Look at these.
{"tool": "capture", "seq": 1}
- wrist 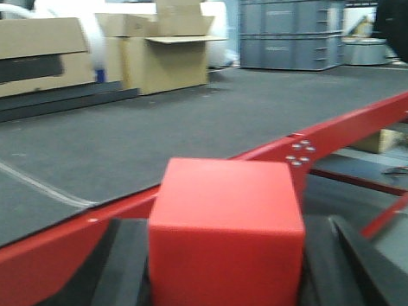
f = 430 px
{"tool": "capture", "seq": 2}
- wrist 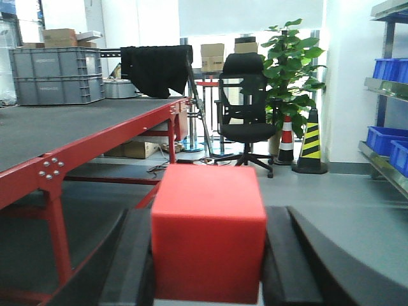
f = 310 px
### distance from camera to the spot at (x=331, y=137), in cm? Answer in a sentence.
Its depth is about 299.5 centimetres.

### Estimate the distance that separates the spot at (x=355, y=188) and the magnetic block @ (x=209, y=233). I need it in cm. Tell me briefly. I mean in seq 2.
roughly 289.7 centimetres

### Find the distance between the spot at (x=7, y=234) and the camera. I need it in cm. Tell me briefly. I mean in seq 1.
Approximately 68.3 centimetres.

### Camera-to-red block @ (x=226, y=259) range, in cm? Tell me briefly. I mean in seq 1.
Close to 9.6 centimetres.

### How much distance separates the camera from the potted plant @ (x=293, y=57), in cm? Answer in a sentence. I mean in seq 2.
The camera is 333.2 centimetres from the potted plant @ (x=293, y=57).

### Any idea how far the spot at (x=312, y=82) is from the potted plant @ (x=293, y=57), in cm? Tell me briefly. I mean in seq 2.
Approximately 37.0 centimetres.

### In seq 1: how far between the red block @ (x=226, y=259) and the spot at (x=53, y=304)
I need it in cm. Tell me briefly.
About 3.6 centimetres, straight-line.

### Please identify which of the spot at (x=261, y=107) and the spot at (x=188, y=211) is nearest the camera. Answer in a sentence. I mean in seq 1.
It looks like the spot at (x=188, y=211) is nearer.

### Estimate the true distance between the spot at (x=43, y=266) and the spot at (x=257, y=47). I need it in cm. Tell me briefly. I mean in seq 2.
Approximately 287.0 centimetres.

